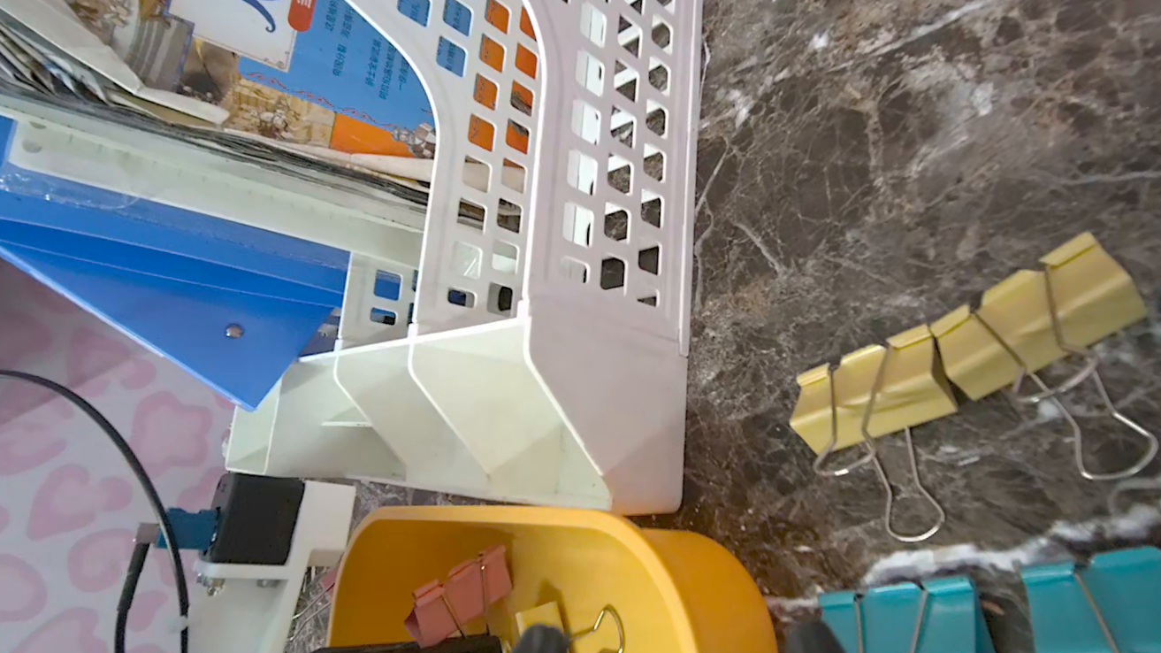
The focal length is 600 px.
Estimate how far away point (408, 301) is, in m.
0.341
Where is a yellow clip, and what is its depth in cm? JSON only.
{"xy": [916, 397], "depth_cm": 18.8}
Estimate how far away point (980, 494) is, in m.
0.186
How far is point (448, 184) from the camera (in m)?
0.277
